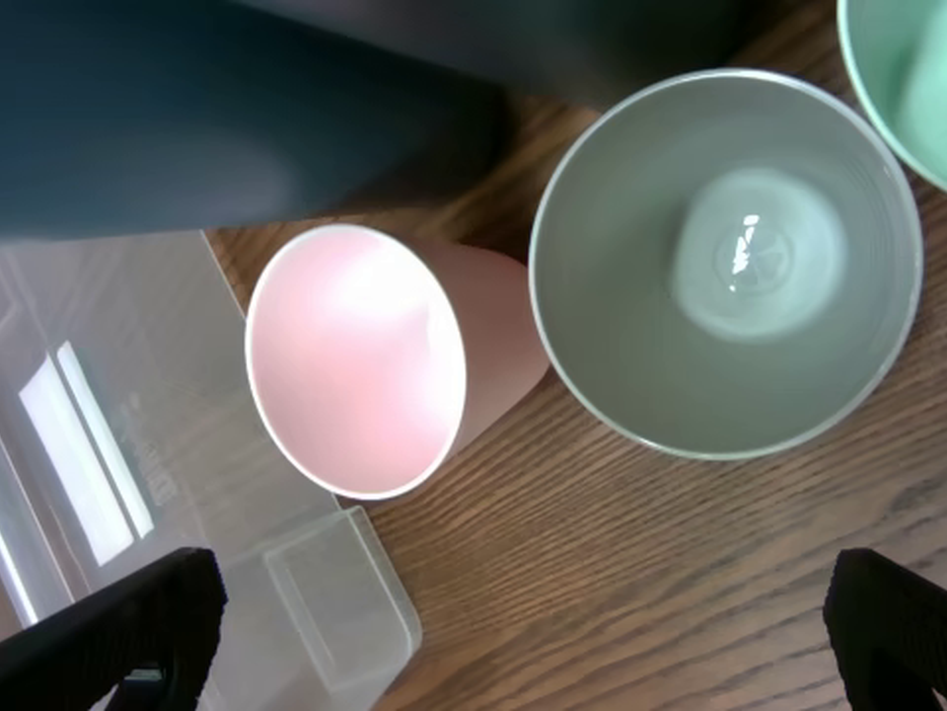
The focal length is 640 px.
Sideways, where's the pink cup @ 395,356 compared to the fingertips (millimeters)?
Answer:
Estimate: 42 mm left.
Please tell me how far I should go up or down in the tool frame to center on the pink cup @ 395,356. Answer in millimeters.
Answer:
Move 22 mm down.
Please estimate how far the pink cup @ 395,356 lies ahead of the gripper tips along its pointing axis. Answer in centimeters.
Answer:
Around 13.0 cm forward.
